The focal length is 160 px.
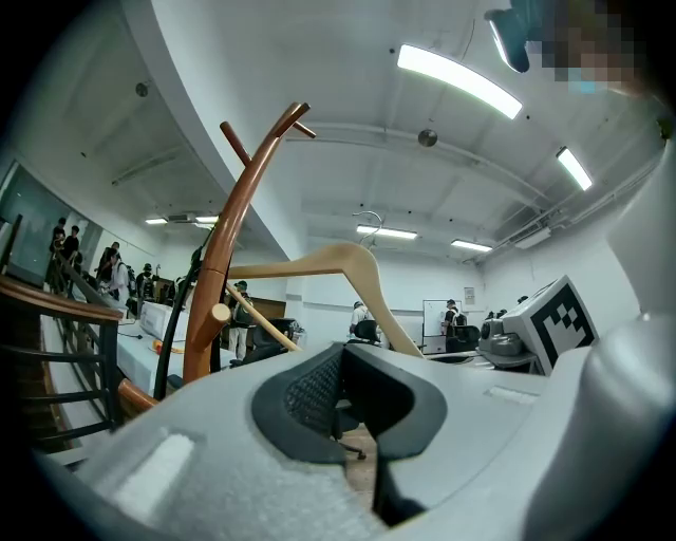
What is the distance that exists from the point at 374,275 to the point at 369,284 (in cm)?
1.4

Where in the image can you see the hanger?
(349, 259)

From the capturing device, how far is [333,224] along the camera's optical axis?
12.034 ft

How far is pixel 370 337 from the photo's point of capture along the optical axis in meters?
1.236

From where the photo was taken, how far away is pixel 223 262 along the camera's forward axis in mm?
175

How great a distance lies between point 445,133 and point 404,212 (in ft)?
5.887

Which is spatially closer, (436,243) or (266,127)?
(266,127)

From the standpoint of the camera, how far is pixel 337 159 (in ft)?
7.264

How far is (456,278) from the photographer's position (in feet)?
13.129

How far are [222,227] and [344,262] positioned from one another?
170mm

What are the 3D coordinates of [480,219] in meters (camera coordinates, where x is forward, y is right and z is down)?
(2.840, 3.221, -1.081)

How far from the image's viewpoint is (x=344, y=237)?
12.995 feet

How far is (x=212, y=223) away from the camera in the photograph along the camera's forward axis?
9.935 feet

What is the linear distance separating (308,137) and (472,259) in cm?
526.0

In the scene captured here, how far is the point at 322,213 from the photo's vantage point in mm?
3191

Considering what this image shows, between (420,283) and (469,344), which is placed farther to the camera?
(420,283)

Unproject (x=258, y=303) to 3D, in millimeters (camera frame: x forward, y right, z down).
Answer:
(3897, -2120, 984)
